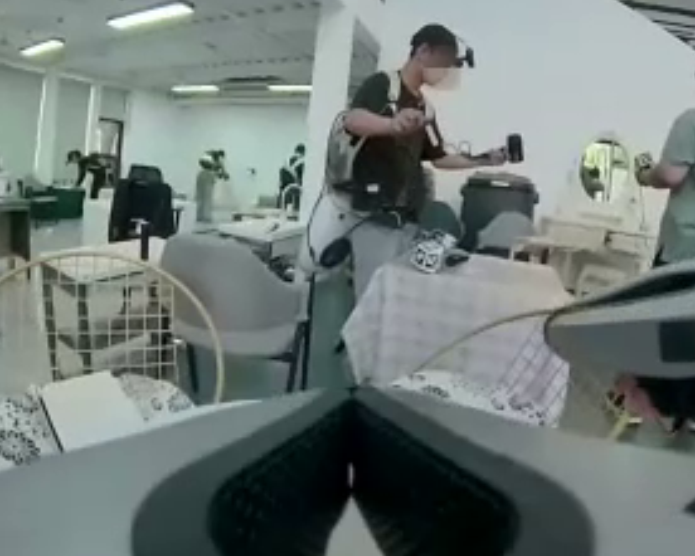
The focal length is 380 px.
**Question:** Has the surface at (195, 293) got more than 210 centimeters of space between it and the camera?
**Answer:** No

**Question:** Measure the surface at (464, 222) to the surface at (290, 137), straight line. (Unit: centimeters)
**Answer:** They're about 347.6 centimeters apart.

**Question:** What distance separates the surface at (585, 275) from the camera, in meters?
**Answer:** Somewhere near 2.965 meters.

